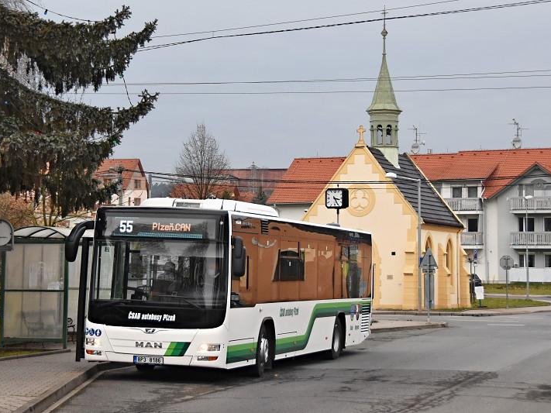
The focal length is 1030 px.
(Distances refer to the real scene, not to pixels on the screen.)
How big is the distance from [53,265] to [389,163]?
39.8 meters

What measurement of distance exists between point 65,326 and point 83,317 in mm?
4048

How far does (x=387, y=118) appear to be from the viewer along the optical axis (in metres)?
62.3

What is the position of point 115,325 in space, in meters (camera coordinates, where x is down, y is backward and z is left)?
(1.89, -16.28, 2.52)

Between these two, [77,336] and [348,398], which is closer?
[348,398]

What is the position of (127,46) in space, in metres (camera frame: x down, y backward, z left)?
(-3.15, -20.20, 2.90)

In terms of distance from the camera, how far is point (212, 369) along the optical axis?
1839 cm

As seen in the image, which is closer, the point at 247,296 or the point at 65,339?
the point at 247,296

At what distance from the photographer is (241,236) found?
55.8 feet

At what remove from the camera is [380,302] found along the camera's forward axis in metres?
55.1

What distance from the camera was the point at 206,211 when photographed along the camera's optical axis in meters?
16.6

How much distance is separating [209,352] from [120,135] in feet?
19.5

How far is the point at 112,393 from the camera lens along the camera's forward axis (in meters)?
14.9

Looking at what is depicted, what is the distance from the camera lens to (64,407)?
13237mm

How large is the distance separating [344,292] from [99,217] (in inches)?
299

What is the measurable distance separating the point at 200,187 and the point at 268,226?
39406 mm

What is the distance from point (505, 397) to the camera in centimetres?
1476

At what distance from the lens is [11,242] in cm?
1852

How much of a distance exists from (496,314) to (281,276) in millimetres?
31905

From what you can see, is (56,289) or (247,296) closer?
(247,296)

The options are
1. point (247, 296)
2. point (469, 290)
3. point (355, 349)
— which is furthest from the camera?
point (469, 290)

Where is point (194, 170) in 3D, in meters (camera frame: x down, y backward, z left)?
(-2.09, -59.20, 4.68)

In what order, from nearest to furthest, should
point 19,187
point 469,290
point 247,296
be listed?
point 247,296 < point 19,187 < point 469,290
